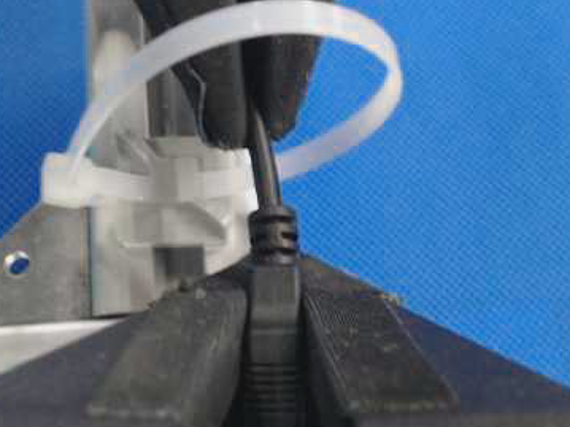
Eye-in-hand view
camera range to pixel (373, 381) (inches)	3.4
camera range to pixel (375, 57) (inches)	8.7
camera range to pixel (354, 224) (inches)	8.1
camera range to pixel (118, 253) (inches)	6.5
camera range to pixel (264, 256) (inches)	5.9
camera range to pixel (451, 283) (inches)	7.9
